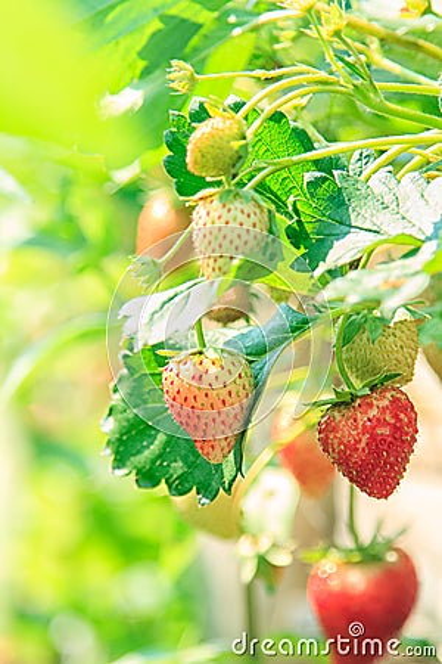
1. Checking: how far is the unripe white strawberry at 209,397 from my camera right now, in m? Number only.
0.533
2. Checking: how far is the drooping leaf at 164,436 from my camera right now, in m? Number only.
0.626
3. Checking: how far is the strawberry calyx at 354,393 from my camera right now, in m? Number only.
0.558
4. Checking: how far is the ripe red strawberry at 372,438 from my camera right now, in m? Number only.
0.557
